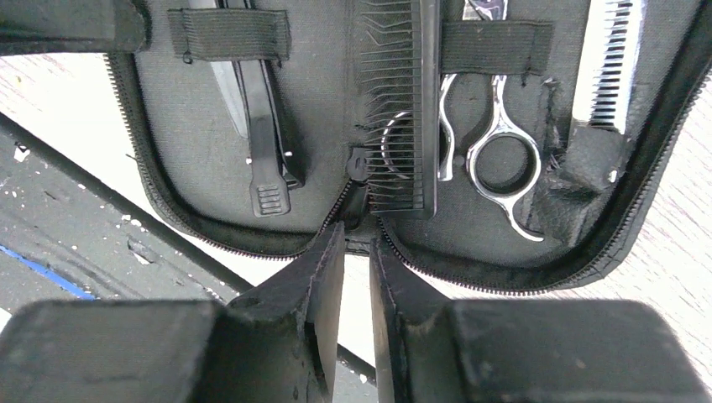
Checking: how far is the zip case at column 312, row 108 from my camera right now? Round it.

0.13 m

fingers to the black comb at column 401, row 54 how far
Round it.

0.07 m

